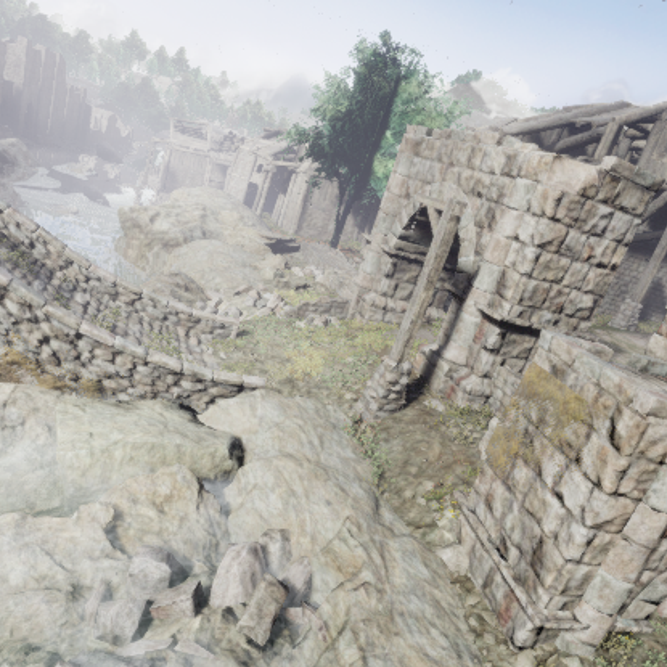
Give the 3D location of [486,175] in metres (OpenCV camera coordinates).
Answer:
(3.73, -3.86, 12.63)

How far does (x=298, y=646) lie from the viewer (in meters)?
6.35

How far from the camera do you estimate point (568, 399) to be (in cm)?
668

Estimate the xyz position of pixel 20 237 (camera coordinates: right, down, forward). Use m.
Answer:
(-7.62, -2.34, 12.41)

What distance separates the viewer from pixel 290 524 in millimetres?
8310

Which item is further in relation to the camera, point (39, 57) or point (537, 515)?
point (39, 57)

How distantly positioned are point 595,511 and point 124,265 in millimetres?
23057

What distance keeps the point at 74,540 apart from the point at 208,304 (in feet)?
39.2

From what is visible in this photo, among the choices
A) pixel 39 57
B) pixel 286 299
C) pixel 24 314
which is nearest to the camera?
pixel 24 314

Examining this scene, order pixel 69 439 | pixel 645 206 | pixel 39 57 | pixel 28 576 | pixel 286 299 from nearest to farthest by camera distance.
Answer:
pixel 28 576 → pixel 69 439 → pixel 645 206 → pixel 286 299 → pixel 39 57

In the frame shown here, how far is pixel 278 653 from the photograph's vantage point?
6.33 metres

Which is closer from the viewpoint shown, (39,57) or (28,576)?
(28,576)

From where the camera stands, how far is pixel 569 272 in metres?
11.4

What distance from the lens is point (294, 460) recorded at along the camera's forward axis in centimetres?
942

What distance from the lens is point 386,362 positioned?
11.3 m

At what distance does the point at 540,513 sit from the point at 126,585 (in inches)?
220

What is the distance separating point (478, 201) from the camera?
12.8 meters

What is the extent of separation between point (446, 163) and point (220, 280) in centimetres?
965

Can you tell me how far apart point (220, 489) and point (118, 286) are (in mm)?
6952

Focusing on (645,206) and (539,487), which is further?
(645,206)

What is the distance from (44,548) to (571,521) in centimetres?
688

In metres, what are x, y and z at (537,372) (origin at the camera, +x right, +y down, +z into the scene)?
(2.89, 0.55, 7.33)

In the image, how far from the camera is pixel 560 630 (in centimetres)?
665
